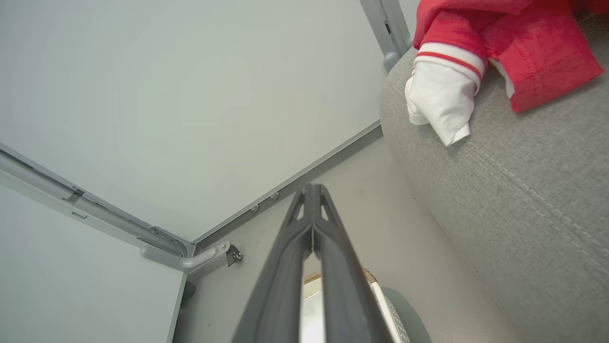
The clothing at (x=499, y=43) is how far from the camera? Roughly 17.8 centimetres
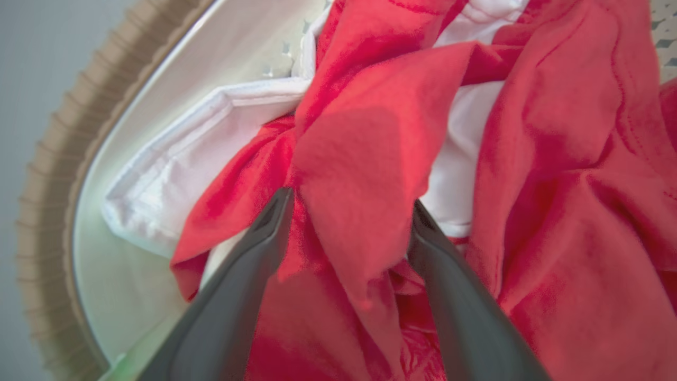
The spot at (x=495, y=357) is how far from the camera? Roughly 5.6 centimetres
